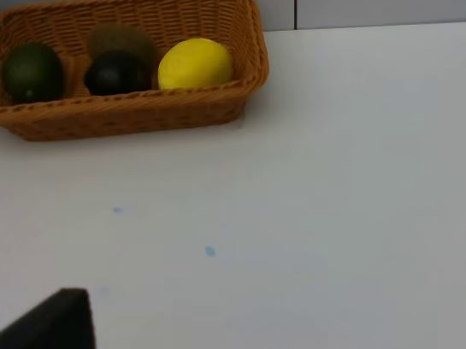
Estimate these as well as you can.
| the lemon lateral displacement from the fingertips | Left: 77mm |
| the lemon offset from the gripper tips along pointing direction | 424mm |
